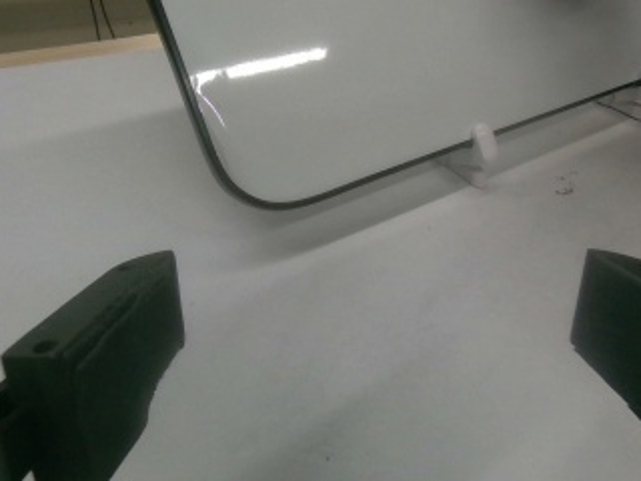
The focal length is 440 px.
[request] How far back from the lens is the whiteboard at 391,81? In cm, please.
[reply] 21.1 cm.
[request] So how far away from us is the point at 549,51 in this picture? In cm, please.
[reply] 25.6 cm.
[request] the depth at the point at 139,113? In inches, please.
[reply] 11.4 in.
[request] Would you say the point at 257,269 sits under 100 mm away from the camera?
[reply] Nope.
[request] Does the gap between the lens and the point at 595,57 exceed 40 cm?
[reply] Nope.
